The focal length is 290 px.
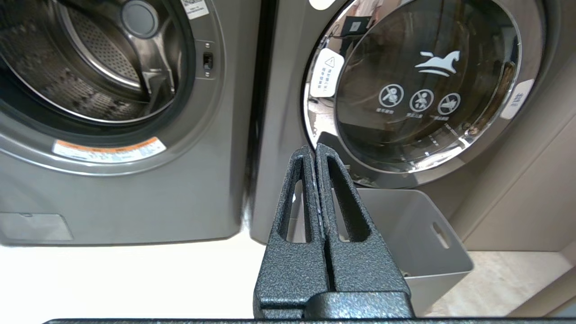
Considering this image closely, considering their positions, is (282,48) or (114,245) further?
(114,245)

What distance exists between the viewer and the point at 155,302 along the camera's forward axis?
78.1 cm

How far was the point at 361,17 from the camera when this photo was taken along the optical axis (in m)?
0.56

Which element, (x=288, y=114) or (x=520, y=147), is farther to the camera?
(x=520, y=147)

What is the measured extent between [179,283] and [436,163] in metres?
0.79

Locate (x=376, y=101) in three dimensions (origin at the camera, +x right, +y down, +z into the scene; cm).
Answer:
(19.9, -13.4, 67.4)

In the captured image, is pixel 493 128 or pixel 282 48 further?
pixel 493 128

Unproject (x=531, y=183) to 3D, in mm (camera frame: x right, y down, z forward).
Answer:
(730, 70, 885)

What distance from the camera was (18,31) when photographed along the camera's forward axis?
2.735 ft

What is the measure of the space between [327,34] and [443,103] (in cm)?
33.1

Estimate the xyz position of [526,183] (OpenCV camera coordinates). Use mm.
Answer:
(714, 71, 883)

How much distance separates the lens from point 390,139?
745mm

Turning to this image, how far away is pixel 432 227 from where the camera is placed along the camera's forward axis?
0.81m

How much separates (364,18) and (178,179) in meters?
0.58

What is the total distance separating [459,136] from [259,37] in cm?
55.8

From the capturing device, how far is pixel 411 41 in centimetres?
60.3

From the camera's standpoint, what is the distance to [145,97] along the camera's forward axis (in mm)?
1131

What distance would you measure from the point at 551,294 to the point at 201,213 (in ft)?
2.94

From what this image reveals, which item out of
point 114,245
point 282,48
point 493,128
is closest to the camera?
point 282,48

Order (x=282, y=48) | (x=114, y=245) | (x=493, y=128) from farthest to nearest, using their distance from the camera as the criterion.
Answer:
(x=114, y=245), (x=493, y=128), (x=282, y=48)

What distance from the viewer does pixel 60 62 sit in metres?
0.94

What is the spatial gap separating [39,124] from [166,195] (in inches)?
12.55

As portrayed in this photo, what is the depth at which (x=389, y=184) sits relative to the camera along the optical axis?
81.7 centimetres
